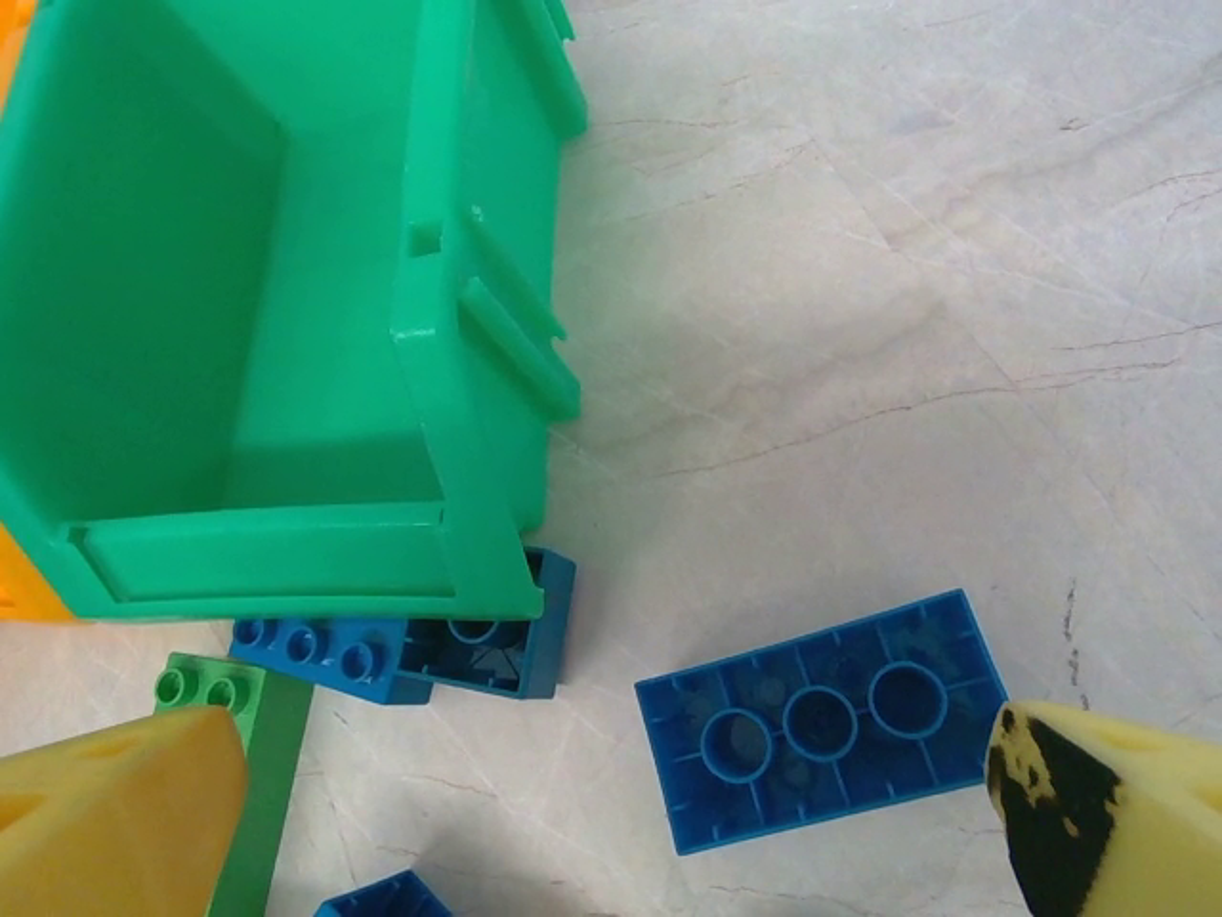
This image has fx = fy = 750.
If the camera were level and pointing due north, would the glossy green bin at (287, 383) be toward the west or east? west
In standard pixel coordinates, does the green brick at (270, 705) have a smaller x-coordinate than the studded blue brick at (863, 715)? yes
